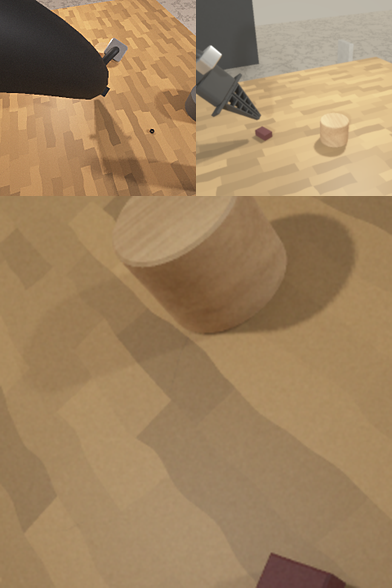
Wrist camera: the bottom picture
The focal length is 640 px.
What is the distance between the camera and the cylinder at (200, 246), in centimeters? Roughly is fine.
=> 21
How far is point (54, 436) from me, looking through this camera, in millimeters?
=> 272
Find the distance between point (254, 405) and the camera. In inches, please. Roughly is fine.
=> 9
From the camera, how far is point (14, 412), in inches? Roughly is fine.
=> 12
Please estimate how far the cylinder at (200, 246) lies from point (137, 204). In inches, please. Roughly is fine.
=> 2
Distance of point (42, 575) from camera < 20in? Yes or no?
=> yes
